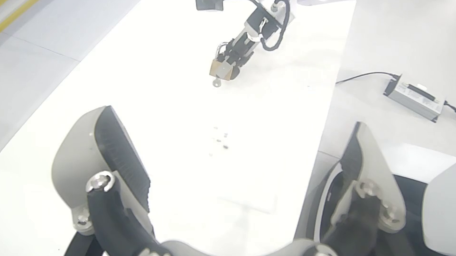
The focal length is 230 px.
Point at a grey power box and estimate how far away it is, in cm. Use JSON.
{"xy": [413, 96], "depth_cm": 112.6}
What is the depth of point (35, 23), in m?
1.50
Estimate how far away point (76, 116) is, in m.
0.47
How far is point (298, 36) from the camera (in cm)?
59.0
